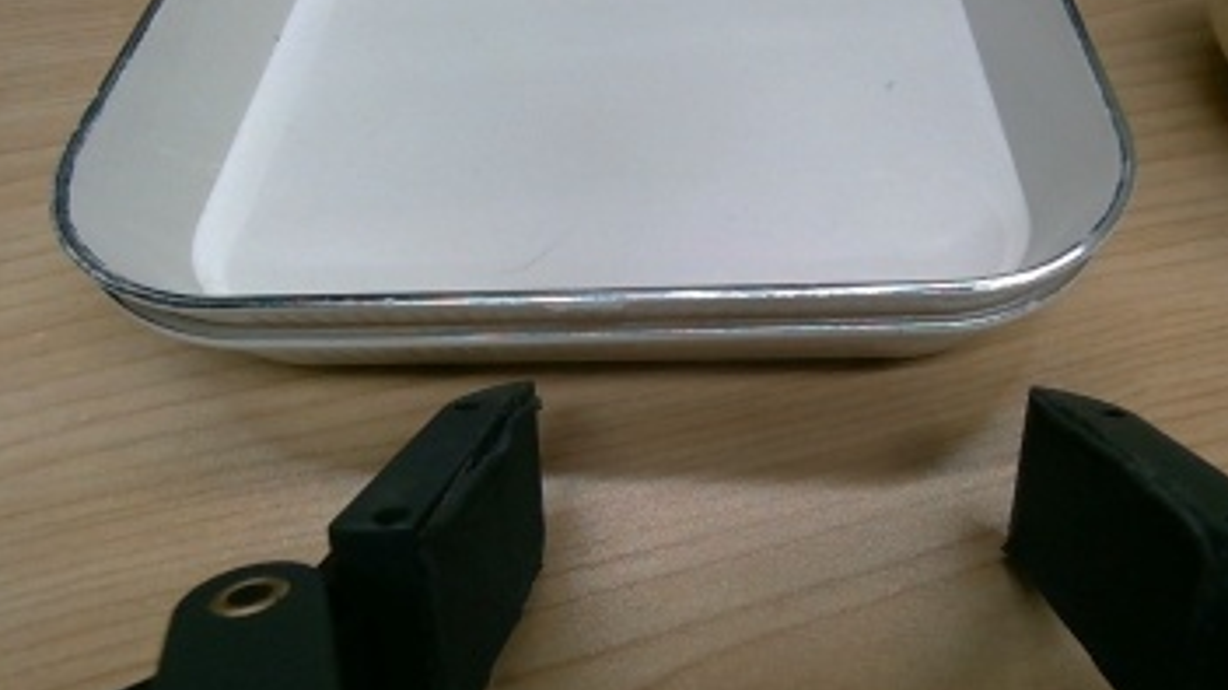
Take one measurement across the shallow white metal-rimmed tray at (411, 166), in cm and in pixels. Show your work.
Real span ≈ 15.0 cm
Edge pixels: (64, 166), (1131, 166)
Span in the image = 1131 - 64 = 1067 px
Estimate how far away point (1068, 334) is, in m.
0.124
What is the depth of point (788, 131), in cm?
13.9
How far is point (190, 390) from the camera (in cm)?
11.6
